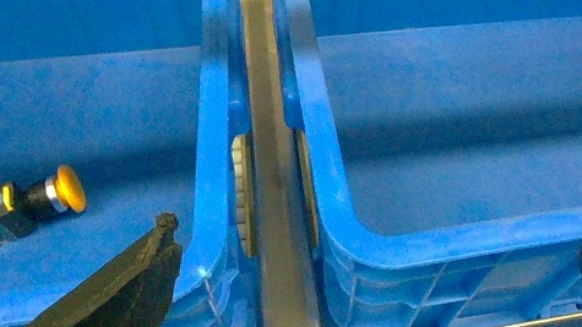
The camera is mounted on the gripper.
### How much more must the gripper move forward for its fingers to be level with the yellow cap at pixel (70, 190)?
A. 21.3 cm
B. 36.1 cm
A

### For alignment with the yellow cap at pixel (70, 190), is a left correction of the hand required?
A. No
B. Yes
B

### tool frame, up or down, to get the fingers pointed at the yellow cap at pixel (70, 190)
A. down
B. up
A

